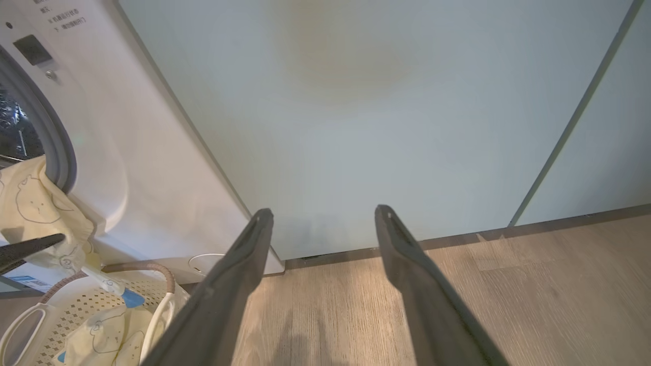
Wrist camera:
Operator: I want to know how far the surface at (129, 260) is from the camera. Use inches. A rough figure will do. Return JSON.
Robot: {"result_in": 17}
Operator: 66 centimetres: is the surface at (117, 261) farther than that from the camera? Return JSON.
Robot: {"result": false}
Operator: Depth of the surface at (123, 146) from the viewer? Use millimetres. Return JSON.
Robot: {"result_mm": 259}
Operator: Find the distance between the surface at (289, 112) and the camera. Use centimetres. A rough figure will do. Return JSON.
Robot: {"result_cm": 24}
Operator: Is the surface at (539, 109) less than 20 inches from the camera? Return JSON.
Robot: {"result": true}
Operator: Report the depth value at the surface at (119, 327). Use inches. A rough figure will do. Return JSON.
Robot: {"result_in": 17}
